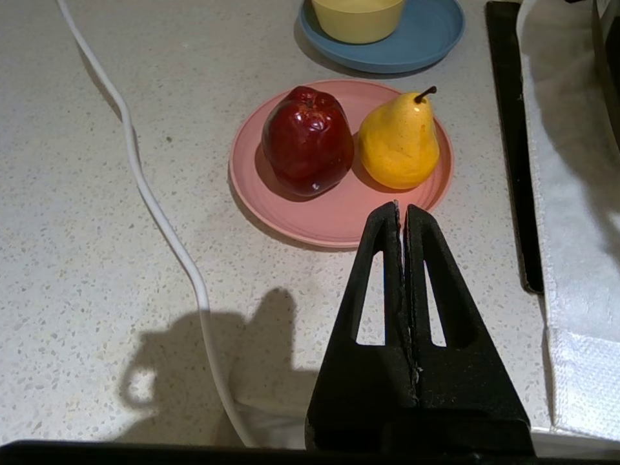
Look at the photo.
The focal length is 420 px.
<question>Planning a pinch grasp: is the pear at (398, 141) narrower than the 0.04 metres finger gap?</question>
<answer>nope</answer>
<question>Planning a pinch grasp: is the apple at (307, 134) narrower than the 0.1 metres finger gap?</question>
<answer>yep</answer>
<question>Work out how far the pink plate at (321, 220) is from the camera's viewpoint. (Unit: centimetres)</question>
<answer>Somewhere near 34.4 centimetres.</answer>
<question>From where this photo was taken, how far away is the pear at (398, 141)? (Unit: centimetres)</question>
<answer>I'd say 32.6 centimetres.</answer>
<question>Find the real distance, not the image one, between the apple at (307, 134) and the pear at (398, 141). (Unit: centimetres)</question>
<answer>7.1 centimetres</answer>
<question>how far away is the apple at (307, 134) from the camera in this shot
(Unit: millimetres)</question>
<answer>310 millimetres, roughly.</answer>
